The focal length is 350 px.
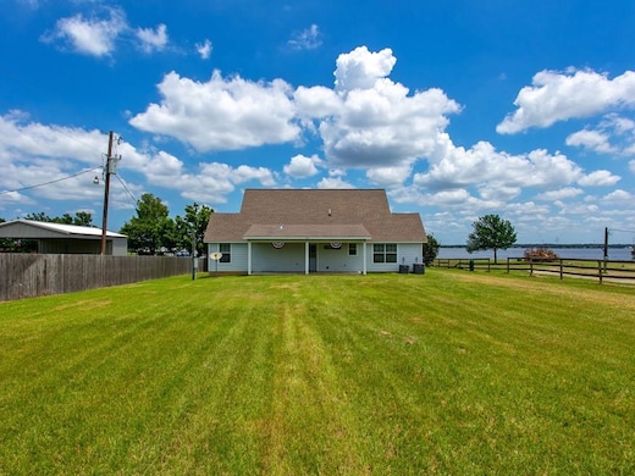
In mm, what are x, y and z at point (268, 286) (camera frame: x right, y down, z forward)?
(-2150, 2124, 15127)

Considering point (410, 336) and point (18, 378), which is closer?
point (18, 378)

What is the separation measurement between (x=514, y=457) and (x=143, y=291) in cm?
1397

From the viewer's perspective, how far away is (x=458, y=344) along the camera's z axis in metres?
5.86

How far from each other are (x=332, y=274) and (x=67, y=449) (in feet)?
66.8

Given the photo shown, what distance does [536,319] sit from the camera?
777 centimetres

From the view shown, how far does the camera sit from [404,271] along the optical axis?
23683 mm

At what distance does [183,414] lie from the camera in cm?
356

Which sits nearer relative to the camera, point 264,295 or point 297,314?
point 297,314

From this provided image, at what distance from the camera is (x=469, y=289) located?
13097 mm

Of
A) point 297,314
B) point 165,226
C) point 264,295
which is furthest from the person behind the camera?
point 165,226

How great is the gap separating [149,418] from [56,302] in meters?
9.97

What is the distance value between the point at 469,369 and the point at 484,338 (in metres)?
1.75

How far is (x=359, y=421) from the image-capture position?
3.44m

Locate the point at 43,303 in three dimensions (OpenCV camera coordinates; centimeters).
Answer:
(-850, 205, 1068)

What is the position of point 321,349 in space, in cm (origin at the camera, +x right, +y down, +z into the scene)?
(7, 185, 572)

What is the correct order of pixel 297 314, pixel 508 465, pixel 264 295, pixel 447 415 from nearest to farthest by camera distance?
1. pixel 508 465
2. pixel 447 415
3. pixel 297 314
4. pixel 264 295

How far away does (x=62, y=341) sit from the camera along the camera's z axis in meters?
6.18

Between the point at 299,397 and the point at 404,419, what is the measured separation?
1180 mm

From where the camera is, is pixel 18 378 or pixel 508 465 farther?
pixel 18 378

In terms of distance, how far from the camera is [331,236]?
2212cm

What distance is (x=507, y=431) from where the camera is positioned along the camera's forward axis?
3267mm

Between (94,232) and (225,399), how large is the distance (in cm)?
3216
